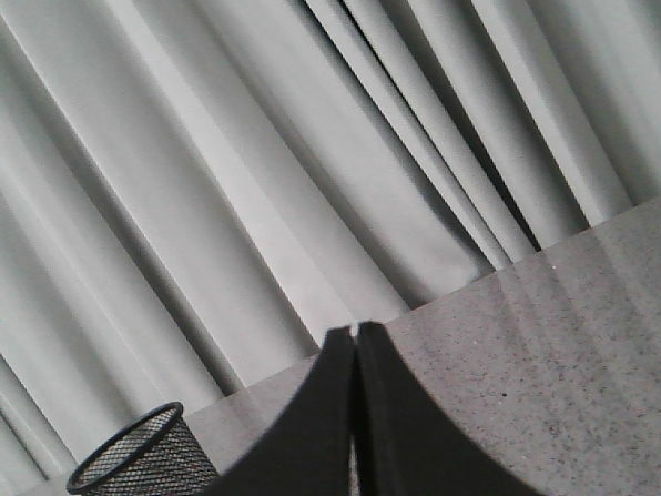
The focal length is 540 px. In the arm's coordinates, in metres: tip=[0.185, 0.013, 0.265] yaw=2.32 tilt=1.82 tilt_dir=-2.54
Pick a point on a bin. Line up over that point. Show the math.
Bin: at (142, 458)
Spot straight below the gripper: below the image
Offset right in the image: about -0.203 m
Offset up in the image: about 0.246 m
Image right, in the arm's axes = (cos(yaw), sin(yaw)) = (cos(2.32), sin(2.32)) = (-0.681, 0.732)
Image up, in the arm's axes = (-sin(yaw), cos(yaw)) = (-0.732, -0.681)
Move = offset right * image right + offset up * image up = -0.203 * (-0.681, 0.732) + 0.246 * (-0.732, -0.681) = (-0.042, -0.316) m
Target = tip + move = (0.185, 0.013) + (-0.042, -0.316) = (0.143, -0.303) m
Distance to move = sqrt((-0.042)^2 + (-0.316)^2) = 0.319 m
Lined up before moving (within 0.02 m)? 0.319 >= 0.02, so no
